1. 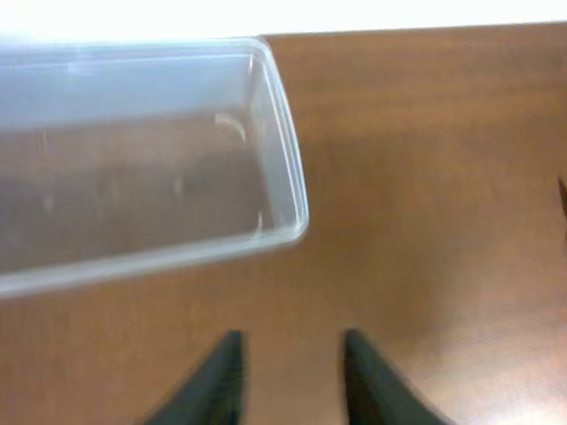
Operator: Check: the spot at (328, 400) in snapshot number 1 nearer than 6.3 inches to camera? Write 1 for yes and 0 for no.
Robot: 0
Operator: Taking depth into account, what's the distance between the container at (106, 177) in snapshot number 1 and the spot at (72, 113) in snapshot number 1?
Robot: 3.1 inches.
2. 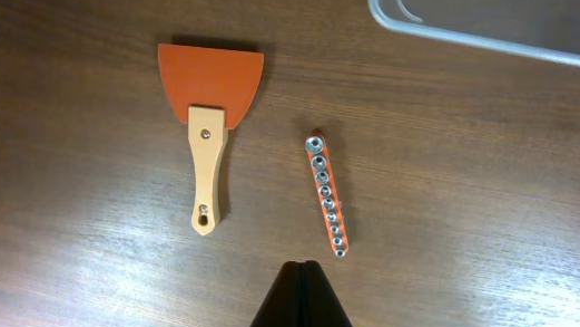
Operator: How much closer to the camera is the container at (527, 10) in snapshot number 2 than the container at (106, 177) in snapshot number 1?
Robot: 4.3 inches.
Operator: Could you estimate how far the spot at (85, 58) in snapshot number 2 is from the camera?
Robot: 14.1 inches.
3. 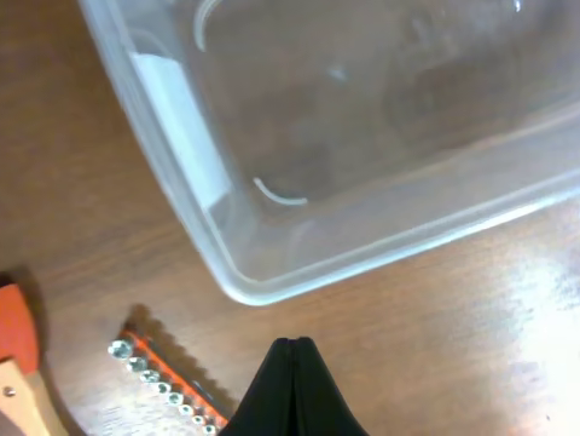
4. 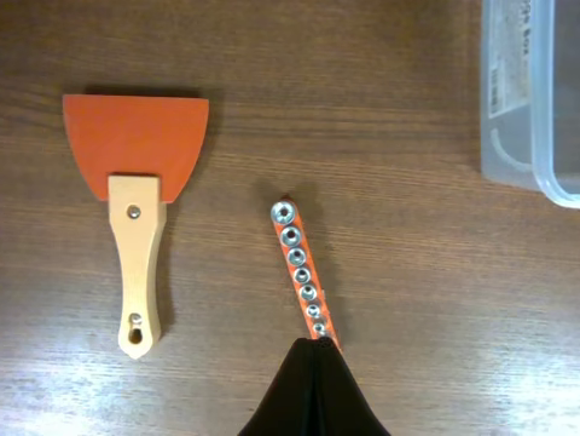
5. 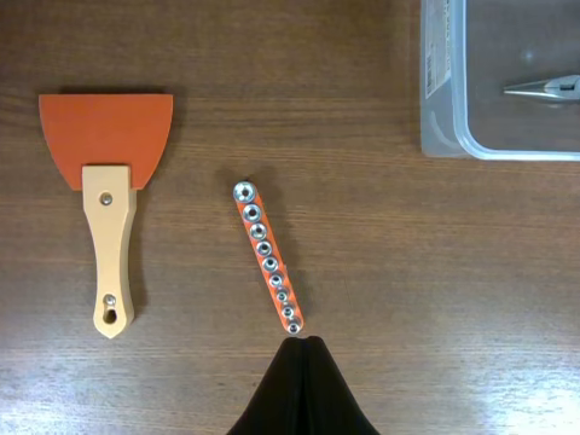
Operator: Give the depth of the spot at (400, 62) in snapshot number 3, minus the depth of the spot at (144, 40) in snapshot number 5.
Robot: -2.0 inches.
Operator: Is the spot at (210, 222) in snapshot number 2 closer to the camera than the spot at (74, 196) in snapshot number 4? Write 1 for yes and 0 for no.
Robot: 0
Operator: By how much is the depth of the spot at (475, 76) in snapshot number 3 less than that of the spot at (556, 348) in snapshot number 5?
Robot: 2.1 inches.
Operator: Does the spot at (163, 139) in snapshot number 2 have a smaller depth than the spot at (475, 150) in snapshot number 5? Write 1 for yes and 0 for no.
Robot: 0
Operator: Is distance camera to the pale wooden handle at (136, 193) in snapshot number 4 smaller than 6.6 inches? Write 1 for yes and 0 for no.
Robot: 0
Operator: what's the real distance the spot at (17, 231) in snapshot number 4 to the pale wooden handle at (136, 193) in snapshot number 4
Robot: 4.1 inches.
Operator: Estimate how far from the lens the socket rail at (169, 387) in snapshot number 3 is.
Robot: 11.9 inches.
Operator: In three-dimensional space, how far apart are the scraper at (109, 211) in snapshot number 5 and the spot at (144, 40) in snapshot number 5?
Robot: 5.3 inches.
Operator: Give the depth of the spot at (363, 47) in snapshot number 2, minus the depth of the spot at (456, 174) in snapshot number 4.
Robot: 1.6 inches.
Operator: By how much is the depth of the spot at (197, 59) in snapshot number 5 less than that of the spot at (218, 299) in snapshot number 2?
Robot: 4.0 inches.
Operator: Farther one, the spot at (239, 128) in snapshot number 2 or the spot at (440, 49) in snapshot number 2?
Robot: The spot at (239, 128) in snapshot number 2.
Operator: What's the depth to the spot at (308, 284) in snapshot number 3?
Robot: 8.2 inches.
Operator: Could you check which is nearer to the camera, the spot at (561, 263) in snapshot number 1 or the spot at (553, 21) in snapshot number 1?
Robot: The spot at (561, 263) in snapshot number 1.
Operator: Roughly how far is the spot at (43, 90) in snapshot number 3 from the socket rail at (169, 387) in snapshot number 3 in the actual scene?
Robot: 9.1 inches.
